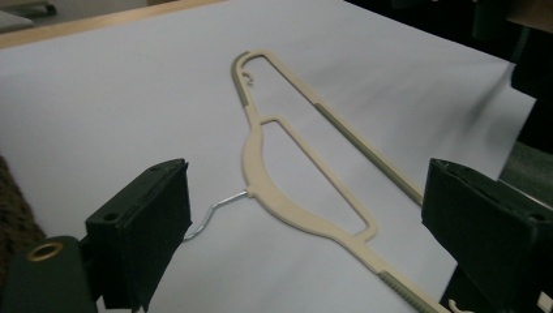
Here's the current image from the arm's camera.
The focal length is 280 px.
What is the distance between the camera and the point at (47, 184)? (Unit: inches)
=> It's roughly 8.4 inches from the lens.
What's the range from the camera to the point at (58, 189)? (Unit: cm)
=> Approximately 21.1 centimetres.
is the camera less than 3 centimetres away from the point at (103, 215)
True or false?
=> false
